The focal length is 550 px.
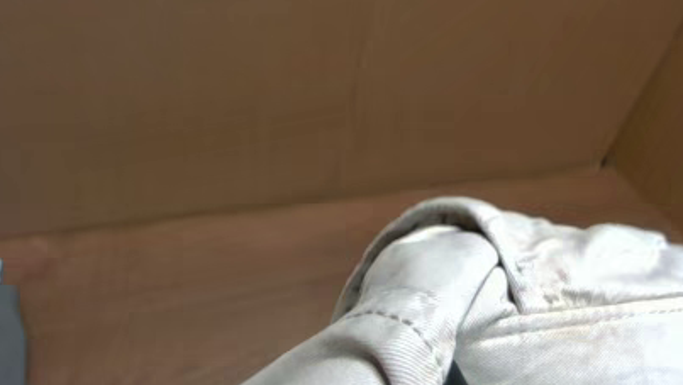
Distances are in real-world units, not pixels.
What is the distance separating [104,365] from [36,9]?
41.2 centimetres

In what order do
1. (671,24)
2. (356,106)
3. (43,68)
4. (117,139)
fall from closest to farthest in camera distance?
(43,68), (117,139), (356,106), (671,24)

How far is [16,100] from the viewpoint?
26.70 inches

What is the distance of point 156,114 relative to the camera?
2.470ft

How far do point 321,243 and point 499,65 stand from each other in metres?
0.420

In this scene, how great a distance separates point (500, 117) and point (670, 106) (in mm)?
375

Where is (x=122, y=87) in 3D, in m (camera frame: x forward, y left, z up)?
(0.709, 0.267, 0.130)

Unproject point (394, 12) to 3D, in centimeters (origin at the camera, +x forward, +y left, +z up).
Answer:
(76.7, -7.5, 25.3)

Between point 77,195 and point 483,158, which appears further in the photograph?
point 483,158

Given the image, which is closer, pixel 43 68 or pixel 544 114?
pixel 43 68

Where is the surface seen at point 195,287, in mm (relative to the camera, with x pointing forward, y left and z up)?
(799, 201, -133)

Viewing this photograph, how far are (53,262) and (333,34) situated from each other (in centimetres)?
49.2

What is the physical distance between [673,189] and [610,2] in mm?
426

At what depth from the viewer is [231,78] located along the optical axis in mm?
753

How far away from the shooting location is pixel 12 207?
2.559 ft

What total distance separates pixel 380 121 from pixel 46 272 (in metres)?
0.523

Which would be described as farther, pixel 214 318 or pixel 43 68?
pixel 214 318

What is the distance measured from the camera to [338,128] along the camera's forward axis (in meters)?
0.880

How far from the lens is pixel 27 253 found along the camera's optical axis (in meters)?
0.799

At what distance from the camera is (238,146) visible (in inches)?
33.01

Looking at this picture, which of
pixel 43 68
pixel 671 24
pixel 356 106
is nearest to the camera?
pixel 43 68

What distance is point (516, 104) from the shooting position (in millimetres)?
987

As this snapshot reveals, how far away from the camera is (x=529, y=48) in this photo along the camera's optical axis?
0.904 metres
